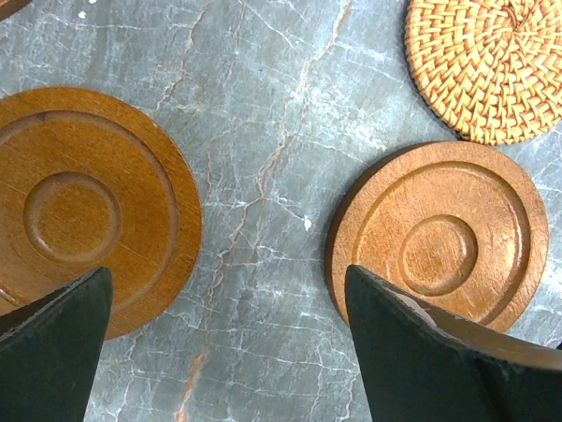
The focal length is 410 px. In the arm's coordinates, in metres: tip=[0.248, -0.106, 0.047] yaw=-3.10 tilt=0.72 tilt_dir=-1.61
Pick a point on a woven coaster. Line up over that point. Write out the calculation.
Woven coaster: at (507, 56)
Spot straight below the gripper: (221, 251)
Offset right in the picture ≈ 0.129 m
Offset up in the picture ≈ 0.087 m
Picture right, in the arm's axes = (cos(yaw), sin(yaw)) = (cos(-3.10), sin(-3.10)) = (-0.999, -0.042)
Picture up, in the arm's axes = (-sin(yaw), cos(yaw)) = (0.042, -0.999)
Move = offset right × picture right + offset up × picture up = 0.129 × (-0.999, -0.042) + 0.087 × (0.042, -0.999) = (-0.125, -0.092) m
New position = tip + move = (0.248, -0.106) + (-0.125, -0.092) = (0.123, -0.198) m
Distance to move = √((-0.125)² + (-0.092)²) = 0.155 m
Lined up before the move (within 0.02 m)? 0.155 ≥ 0.02, so no
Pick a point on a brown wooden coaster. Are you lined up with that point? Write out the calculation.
Brown wooden coaster: at (64, 196)
Spot straight below the gripper: (221, 251)
Offset right in the picture ≈ -0.067 m
Offset up in the picture ≈ 0.027 m
Picture right, in the arm's axes = (cos(yaw), sin(yaw)) = (cos(-3.10), sin(-3.10)) = (-0.999, -0.042)
Picture up, in the arm's axes = (-sin(yaw), cos(yaw)) = (0.042, -0.999)
Move = offset right × picture right + offset up × picture up = -0.067 × (-0.999, -0.042) + 0.027 × (0.042, -0.999) = (0.068, -0.024) m
New position = tip + move = (0.248, -0.106) + (0.068, -0.024) = (0.316, -0.130) m
Distance to move = √(0.068² + (-0.024)²) = 0.072 m
Lined up (within 0.02 m)? 0.072 ≥ 0.02, so no
